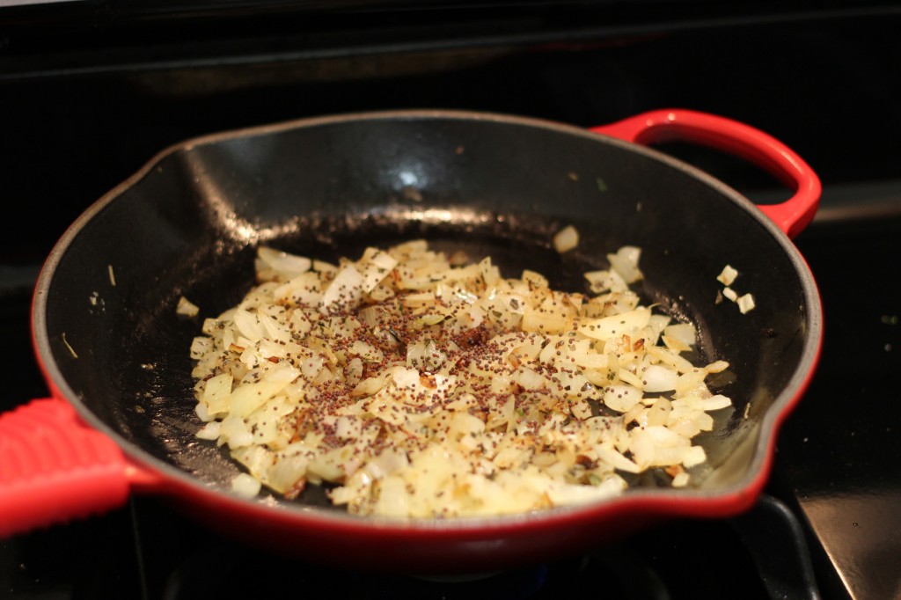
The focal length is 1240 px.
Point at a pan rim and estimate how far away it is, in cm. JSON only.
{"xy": [458, 525], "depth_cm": 39.6}
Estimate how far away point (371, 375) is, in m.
0.515
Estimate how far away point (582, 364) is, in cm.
52.2
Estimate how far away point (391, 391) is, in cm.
50.3
